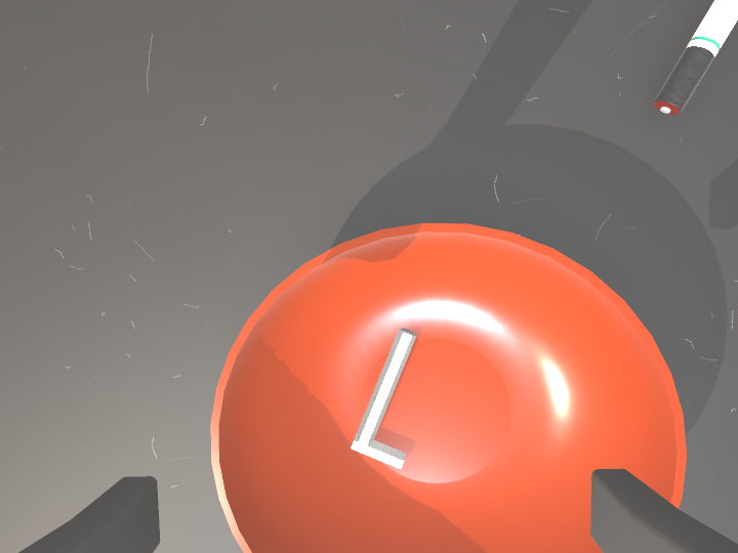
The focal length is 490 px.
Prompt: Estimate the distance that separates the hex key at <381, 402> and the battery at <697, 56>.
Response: 178 millimeters.

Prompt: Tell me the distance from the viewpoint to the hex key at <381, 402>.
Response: 207 millimeters.

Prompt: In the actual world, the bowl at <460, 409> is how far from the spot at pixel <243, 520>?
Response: 97 millimeters.

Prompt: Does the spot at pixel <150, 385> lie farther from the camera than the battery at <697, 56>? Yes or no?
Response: Yes.

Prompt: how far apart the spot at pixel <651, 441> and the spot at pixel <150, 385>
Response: 210 millimeters.

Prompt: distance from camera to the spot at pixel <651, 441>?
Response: 176 millimeters.

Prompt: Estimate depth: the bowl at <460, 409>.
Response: 211 millimeters.

